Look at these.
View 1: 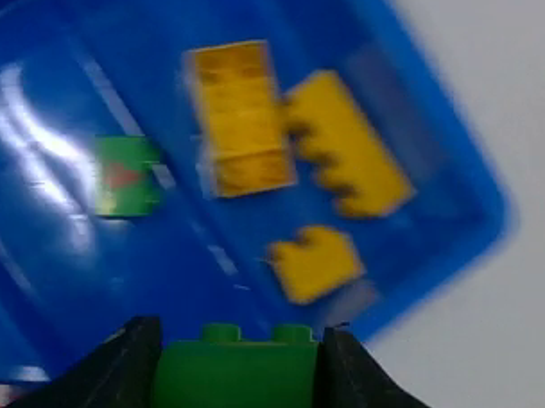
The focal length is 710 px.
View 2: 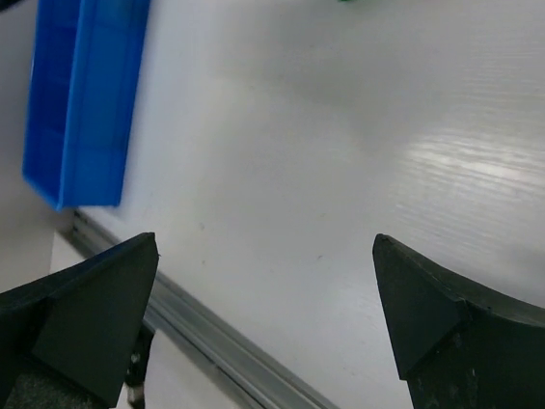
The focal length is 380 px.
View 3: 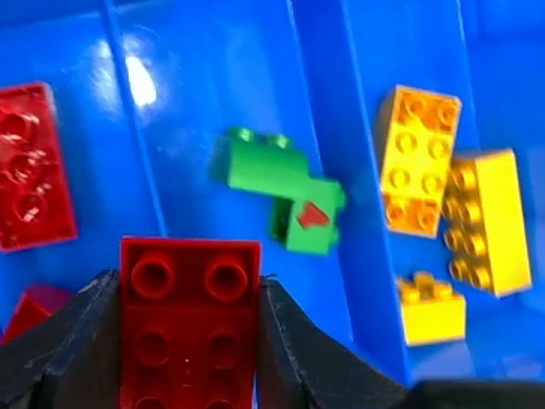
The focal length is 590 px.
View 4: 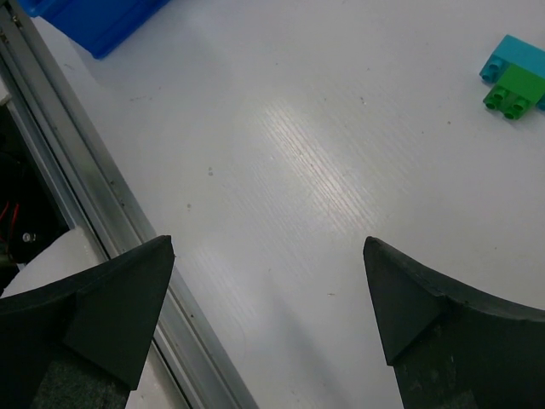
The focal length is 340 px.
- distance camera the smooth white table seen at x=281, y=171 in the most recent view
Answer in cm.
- Around 32 cm.
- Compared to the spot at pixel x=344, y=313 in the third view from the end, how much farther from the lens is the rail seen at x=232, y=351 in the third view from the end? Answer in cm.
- Approximately 10 cm.
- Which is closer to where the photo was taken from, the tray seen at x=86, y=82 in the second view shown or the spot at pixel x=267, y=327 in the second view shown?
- The spot at pixel x=267, y=327 in the second view shown is in front.
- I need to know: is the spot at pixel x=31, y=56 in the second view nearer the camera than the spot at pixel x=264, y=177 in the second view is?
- No
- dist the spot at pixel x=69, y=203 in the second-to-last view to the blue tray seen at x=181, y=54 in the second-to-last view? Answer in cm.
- They're about 8 cm apart.
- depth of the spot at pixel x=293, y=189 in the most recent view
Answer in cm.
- Its depth is about 31 cm.
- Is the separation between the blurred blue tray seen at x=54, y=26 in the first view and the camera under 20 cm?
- No
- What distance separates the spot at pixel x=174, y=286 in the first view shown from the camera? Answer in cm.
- About 31 cm.
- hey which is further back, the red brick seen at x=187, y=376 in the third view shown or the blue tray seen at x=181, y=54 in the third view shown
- the blue tray
